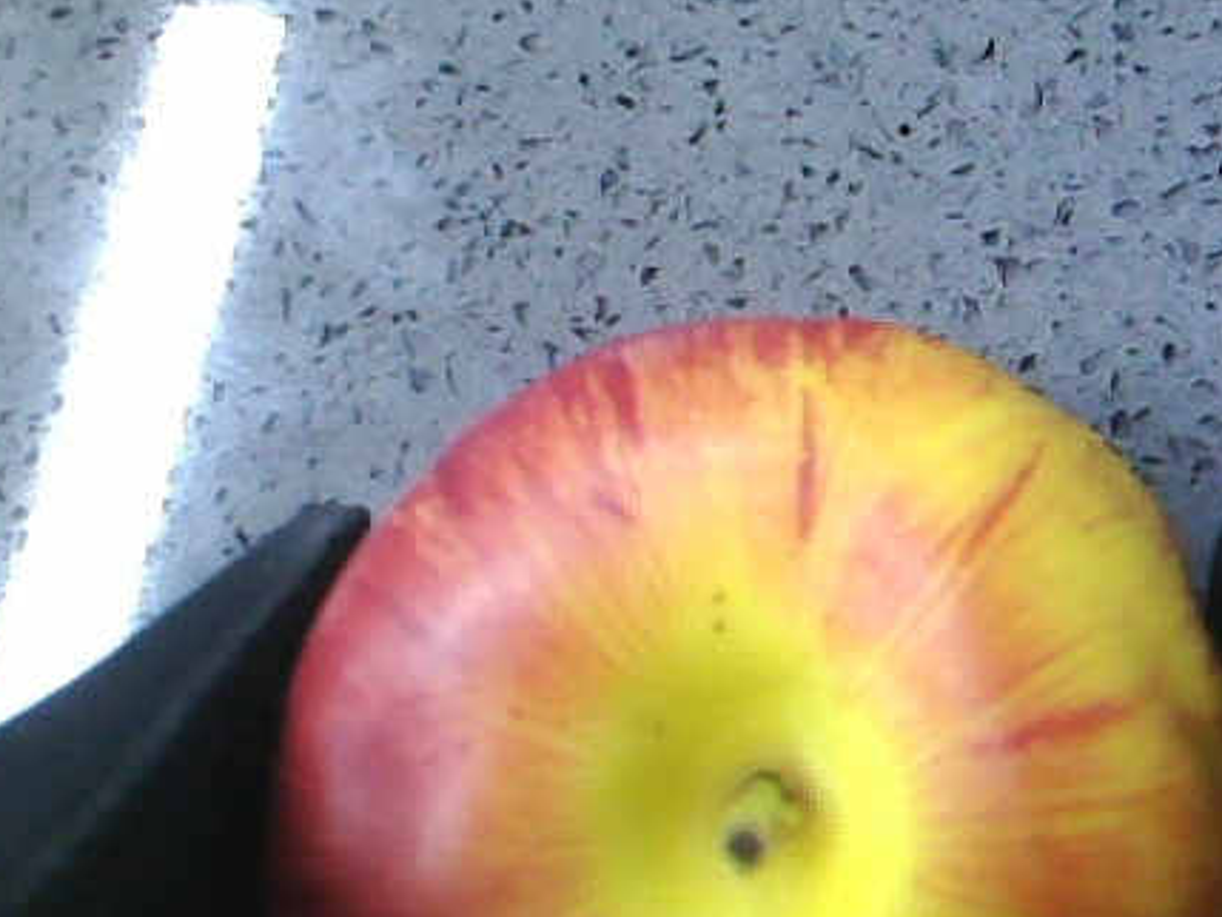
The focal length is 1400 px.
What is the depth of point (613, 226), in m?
0.162
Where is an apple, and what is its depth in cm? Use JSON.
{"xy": [776, 664], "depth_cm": 8.7}
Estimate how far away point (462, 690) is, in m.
0.088
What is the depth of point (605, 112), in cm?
16.5
